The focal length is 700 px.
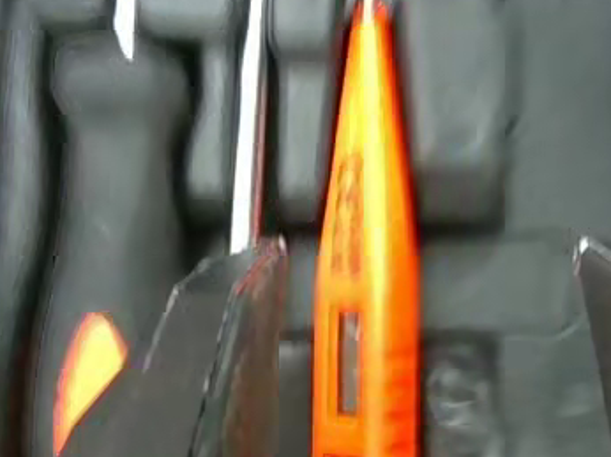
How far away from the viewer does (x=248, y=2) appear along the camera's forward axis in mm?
123

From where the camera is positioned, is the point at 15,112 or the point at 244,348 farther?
the point at 15,112

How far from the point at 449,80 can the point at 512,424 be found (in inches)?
2.48

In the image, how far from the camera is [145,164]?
121 millimetres

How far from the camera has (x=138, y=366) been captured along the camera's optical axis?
6.9 cm

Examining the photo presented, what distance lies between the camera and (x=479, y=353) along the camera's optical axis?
125mm

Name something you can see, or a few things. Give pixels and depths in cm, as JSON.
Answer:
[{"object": "orange tester screwdriver", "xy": [364, 316], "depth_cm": 11.4}]

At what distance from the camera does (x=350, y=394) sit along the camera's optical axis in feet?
0.393

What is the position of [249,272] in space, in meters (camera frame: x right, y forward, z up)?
(-0.007, 0.088, -0.005)

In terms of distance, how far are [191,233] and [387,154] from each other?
3.7 cm

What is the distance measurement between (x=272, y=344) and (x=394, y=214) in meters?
0.037

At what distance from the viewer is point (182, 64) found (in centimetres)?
12.5

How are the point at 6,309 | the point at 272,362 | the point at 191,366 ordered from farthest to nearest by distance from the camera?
1. the point at 6,309
2. the point at 272,362
3. the point at 191,366

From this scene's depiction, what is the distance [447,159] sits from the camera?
0.377 ft

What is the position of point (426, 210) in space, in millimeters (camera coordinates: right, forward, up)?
(21, 120, 3)

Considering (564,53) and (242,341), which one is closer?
(242,341)

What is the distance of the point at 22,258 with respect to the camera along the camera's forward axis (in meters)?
0.119

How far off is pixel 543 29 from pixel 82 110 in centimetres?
8.7
